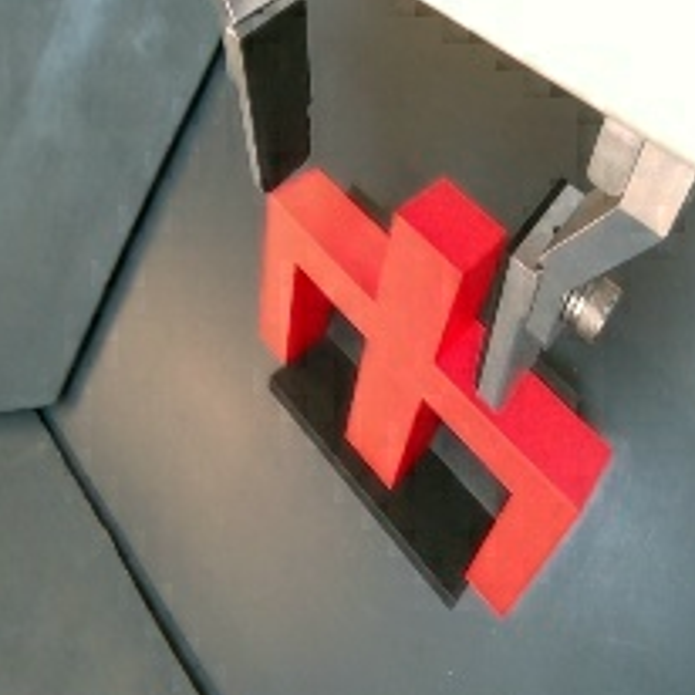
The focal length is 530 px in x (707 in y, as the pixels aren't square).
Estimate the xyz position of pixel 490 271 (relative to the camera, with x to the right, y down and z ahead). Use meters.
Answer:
(0.053, -0.021, 0.196)

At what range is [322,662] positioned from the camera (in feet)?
0.934

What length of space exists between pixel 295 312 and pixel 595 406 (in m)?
0.144

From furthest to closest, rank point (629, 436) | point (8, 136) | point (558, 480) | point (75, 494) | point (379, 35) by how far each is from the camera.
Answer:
point (75, 494) > point (8, 136) > point (379, 35) > point (629, 436) > point (558, 480)

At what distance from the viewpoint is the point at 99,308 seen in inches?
14.59

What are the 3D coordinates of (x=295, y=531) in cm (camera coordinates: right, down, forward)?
(-3.0, 7.8, 29.7)

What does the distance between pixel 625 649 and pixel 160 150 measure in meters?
0.331

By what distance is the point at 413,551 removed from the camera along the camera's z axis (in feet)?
0.757

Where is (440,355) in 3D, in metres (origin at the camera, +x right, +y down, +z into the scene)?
(0.035, 0.002, 0.197)

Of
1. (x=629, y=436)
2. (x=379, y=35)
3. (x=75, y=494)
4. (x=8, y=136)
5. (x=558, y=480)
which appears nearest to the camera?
(x=558, y=480)

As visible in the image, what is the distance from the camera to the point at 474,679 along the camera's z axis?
25.2 centimetres

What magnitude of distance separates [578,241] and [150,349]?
30.1cm

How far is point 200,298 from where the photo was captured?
335 millimetres

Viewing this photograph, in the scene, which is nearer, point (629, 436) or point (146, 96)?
point (629, 436)

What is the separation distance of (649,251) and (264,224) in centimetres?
20.4

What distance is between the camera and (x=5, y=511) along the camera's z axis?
1.130 ft

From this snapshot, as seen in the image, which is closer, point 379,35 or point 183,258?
point 379,35

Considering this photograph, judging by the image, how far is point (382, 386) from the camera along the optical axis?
0.222 meters

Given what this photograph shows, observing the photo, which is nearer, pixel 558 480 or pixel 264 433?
pixel 558 480

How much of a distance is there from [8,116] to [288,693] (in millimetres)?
305

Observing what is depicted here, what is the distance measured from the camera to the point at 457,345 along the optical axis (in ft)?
0.667

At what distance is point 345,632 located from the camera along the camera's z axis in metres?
0.280
